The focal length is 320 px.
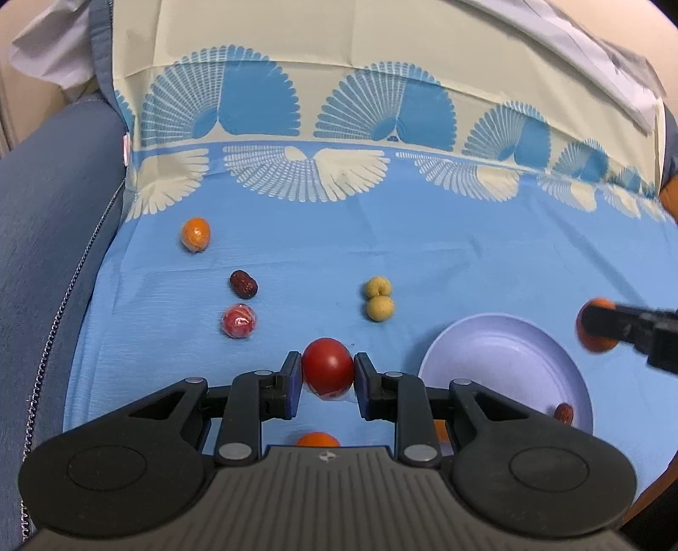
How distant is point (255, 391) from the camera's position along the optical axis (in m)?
0.092

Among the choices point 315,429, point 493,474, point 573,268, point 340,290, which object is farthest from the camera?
point 573,268

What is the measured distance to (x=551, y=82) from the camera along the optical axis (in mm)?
476

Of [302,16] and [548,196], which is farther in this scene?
[548,196]

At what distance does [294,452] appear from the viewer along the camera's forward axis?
0.061 metres

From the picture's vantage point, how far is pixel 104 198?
34.4 cm

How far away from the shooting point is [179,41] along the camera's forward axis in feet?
1.116

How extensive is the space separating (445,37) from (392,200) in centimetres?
34.8

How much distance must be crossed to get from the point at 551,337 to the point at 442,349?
135mm

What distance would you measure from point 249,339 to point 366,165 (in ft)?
1.169

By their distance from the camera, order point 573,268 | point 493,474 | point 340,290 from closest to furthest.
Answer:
point 493,474
point 340,290
point 573,268

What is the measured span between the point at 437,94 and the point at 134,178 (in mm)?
557

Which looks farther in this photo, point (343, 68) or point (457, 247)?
point (343, 68)

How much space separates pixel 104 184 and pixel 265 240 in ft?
0.830

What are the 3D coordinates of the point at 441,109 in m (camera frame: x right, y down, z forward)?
(0.213, -0.331, 0.508)

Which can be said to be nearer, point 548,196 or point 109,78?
point 109,78

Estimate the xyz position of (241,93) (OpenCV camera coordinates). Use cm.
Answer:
(-14.2, -30.5, 42.8)

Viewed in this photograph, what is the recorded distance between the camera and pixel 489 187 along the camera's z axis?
0.519 meters

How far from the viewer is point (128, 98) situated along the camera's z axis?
1.226ft

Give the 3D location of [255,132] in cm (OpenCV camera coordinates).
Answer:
(-12.4, -25.1, 47.6)

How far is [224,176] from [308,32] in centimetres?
27.9

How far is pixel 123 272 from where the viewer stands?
32.0 centimetres

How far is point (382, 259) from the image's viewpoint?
1.231ft
